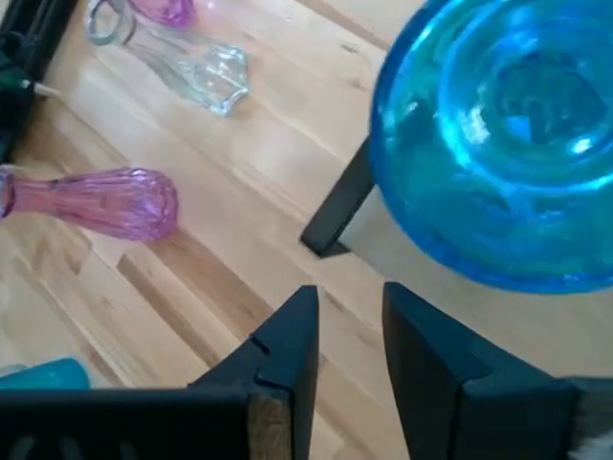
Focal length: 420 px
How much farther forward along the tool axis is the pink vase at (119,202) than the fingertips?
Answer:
About 0.241 m.
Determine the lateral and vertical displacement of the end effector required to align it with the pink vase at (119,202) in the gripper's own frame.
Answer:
Move 0.175 m to the left and 0.046 m down.
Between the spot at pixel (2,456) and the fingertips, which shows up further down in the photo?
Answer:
In the photo, the spot at pixel (2,456) appears further down.
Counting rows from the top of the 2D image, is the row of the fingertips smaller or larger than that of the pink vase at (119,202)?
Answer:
The row number is larger for the fingertips.
